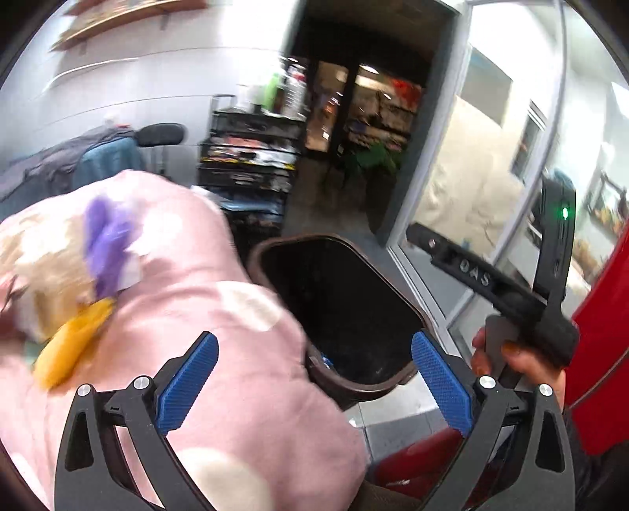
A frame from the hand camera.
Query: Next: point <432, 316> or point <361, 98>, which is closer to the camera?
Result: It looks like point <432, 316> is nearer.
Query: Which is farther away in this picture, point <480, 99> or point <361, 78>?
Result: Point <361, 78> is deeper.
Query: Point <506, 229> and point <122, 186>: which is further from the camera?
Result: point <506, 229>
Query: Estimate depth: point <423, 353>. Use centimeters.
Result: I'd say 9.5 cm.
Query: Estimate how far point <361, 78> lies from point <506, 229> in the physical scene. Use centimeters.
Result: Somewhere around 395.3 cm.
Query: Point <480, 99> and point <432, 316>: distance, in centimeters?
Result: The distance is about 155.2 cm.
